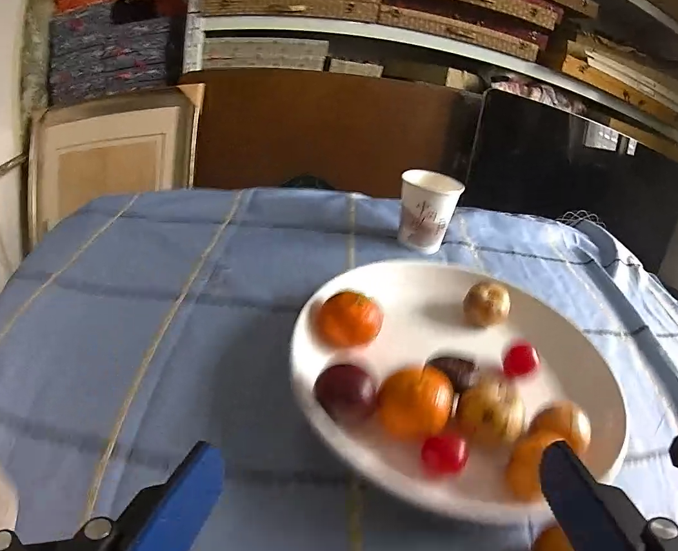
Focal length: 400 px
Do you think the large orange at column 416, row 401 or point column 254, row 133 is closer to the camera?

the large orange at column 416, row 401

Do you think the blue-clothed table at column 128, row 331 or the loose orange at column 553, row 550 is closer to the camera?

the loose orange

Do you think point column 448, row 428 or point column 130, row 98 is closer to the camera?

point column 448, row 428

Do you think point column 363, row 458 or point column 257, row 117 is closer to the camera?

point column 363, row 458

From the camera, how far is point column 297, row 127, in cm?

about 117.8 cm

